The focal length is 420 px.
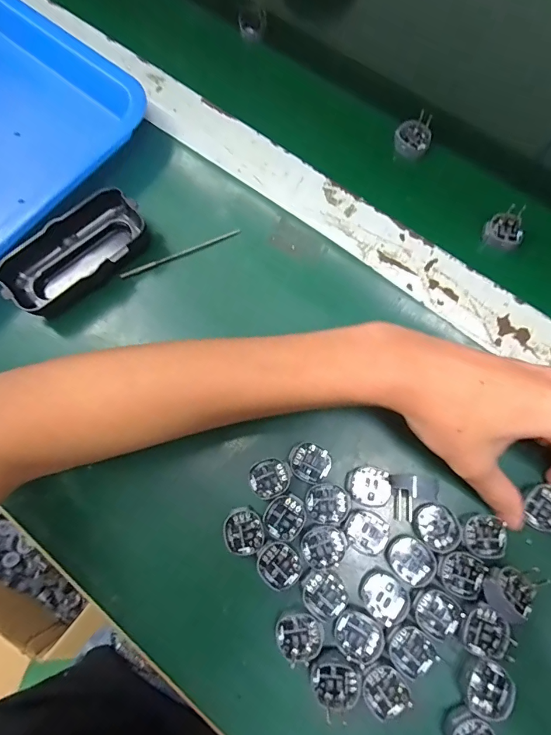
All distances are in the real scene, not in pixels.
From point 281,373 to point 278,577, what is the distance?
131 millimetres

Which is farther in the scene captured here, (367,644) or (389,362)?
(367,644)

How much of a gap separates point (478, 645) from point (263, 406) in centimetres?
19.0

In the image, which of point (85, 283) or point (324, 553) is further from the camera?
point (85, 283)

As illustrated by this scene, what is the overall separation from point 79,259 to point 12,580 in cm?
77.7

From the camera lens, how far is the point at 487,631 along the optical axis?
9.78 inches

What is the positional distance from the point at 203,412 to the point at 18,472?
106 mm

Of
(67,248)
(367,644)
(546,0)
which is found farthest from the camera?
(546,0)

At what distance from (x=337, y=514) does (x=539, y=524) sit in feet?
0.411

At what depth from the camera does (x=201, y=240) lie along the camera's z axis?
0.335 m

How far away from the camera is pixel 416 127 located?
35.2 cm

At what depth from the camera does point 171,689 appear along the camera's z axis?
1.304 ft

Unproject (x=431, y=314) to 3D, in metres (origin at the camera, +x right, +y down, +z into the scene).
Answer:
(0.115, -0.039, 0.308)

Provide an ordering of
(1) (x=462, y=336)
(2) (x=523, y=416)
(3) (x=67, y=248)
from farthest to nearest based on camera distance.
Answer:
(3) (x=67, y=248)
(1) (x=462, y=336)
(2) (x=523, y=416)

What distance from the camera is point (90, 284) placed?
0.316 metres

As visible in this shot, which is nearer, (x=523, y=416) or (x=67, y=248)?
(x=523, y=416)

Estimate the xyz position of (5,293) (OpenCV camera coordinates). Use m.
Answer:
(-0.188, -0.052, 0.299)

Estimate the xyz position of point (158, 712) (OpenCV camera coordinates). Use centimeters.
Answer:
(-9.8, 29.0, 36.4)

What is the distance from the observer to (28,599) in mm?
831

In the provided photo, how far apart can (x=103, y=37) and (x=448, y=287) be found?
38.7 cm

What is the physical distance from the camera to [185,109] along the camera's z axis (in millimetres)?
370

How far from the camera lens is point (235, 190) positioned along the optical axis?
1.114 ft

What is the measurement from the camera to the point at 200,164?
0.350 meters
